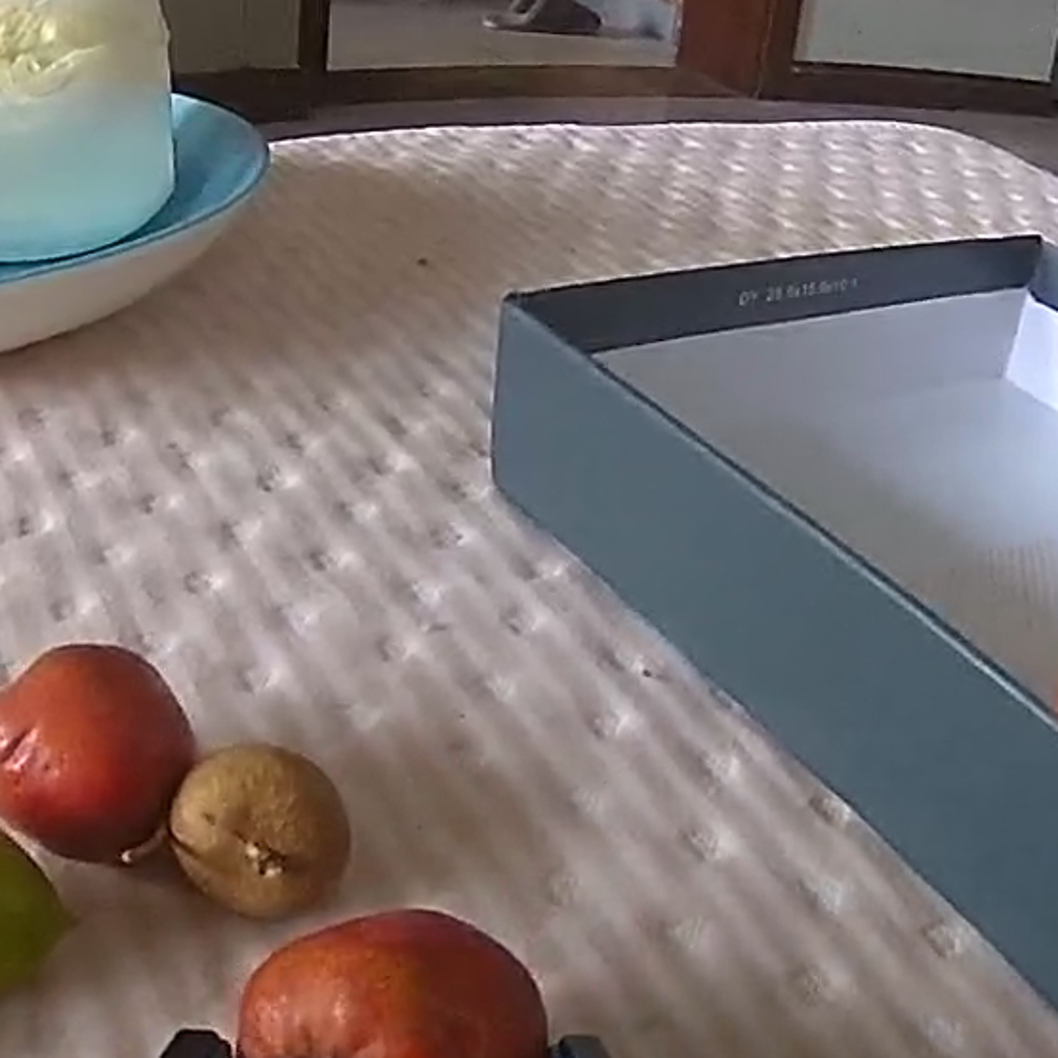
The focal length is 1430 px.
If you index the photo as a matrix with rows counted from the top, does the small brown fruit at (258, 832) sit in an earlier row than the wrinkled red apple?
yes
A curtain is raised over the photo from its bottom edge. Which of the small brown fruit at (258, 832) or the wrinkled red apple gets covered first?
the wrinkled red apple
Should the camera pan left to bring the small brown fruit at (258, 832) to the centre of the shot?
yes
